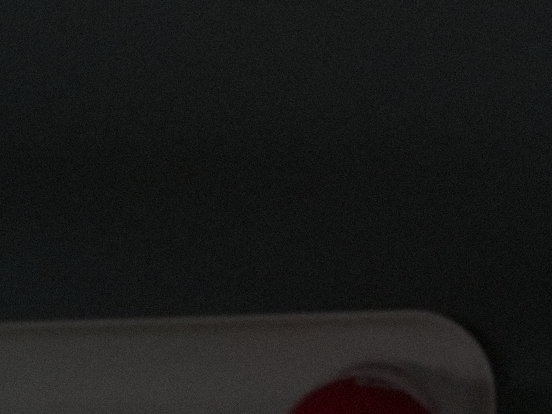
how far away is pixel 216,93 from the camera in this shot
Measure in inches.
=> About 13.0 inches.
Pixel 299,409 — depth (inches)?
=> About 6.5 inches.
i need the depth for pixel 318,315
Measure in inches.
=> About 11.6 inches.
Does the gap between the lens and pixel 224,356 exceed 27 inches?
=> No.
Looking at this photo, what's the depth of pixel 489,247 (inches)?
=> About 11.2 inches.
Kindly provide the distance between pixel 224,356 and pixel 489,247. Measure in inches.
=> About 5.1 inches.
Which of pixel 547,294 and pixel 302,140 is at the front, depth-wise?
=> Pixel 547,294.
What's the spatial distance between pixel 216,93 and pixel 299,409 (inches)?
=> About 7.8 inches.
